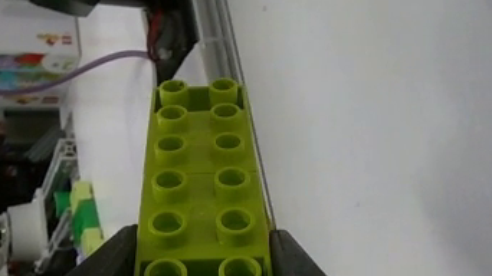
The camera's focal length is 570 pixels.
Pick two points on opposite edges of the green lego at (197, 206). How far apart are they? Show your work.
Physical span ≈ 3.1 cm
Opposite edges: (141, 208), (263, 204)
Apparent span = sqrt((263 - 141)^2 + (208 - 204)^2) = 122 px
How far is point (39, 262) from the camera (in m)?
1.091
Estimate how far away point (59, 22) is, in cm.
84.9
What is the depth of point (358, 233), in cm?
29.9
